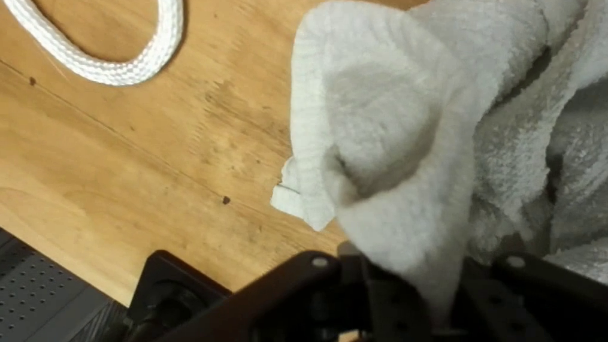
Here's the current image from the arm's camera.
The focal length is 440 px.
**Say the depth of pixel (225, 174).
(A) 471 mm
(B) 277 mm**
(B) 277 mm

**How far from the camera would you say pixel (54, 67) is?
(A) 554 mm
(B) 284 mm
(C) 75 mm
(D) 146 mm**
(B) 284 mm

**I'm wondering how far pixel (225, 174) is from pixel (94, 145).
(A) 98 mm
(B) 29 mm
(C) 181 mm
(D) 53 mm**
(A) 98 mm

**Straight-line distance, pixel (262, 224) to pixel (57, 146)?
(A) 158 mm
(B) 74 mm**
(A) 158 mm

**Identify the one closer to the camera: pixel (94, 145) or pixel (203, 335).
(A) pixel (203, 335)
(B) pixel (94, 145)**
(A) pixel (203, 335)

